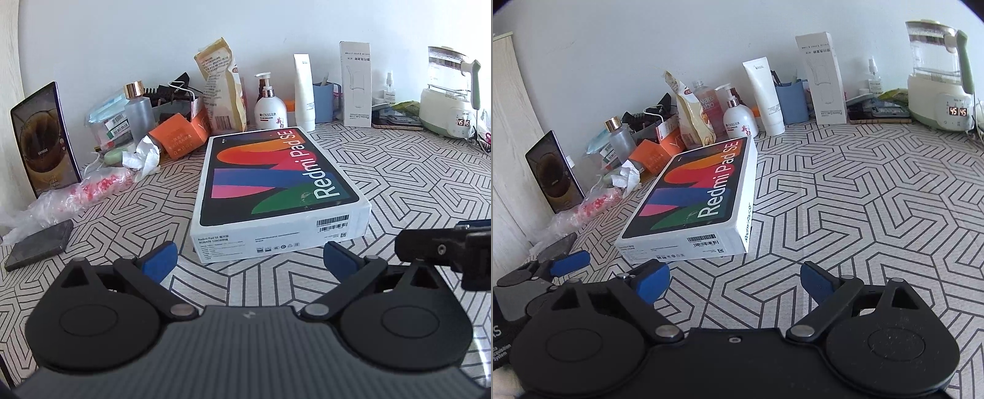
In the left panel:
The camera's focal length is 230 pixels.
How much larger is the depth of the geometric-patterned tabletop at (x=399, y=172) than that of the spot at (x=96, y=321)?
Options: 0.27m | 0.50m
0.27m
Would you say the Redmi Pad SE box at (x=276, y=184) lies more than 0.1m from where the camera is?
Options: Yes | No
Yes
The spot at (x=181, y=262) — depth?
Options: 0.23m | 0.10m
0.23m
